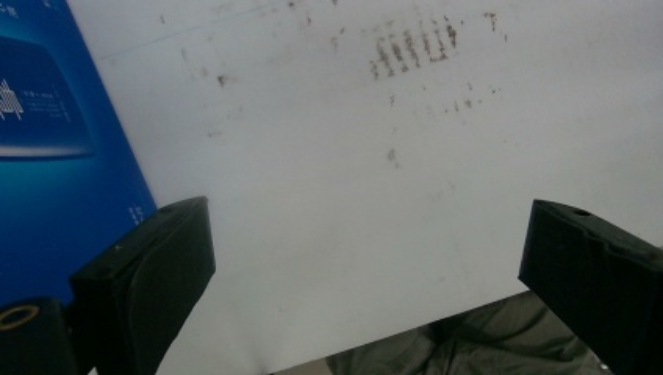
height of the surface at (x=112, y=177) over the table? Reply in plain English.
It's 3.9 centimetres up.
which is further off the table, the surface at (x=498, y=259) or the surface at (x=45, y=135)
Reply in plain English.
It's the surface at (x=45, y=135).
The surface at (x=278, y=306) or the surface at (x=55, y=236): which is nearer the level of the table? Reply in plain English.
The surface at (x=278, y=306) is lower.
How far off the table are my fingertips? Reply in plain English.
The tips are 16.6 centimetres up.
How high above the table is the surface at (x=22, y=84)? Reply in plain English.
It's 8.1 centimetres up.
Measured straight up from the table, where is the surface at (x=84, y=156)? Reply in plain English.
Its height is 5.8 centimetres.
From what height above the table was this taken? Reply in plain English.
It's 27.4 centimetres up.
